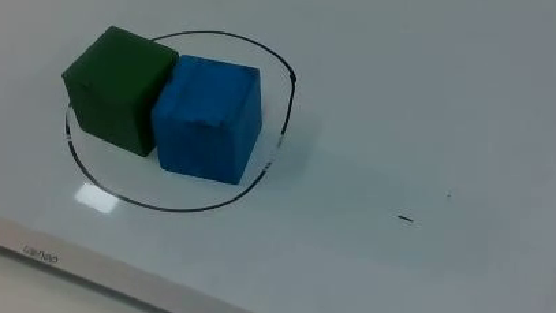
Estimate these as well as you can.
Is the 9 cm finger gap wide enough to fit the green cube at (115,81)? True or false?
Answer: true
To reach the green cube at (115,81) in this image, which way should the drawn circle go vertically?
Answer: up
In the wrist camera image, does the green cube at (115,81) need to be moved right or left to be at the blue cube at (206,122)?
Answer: right
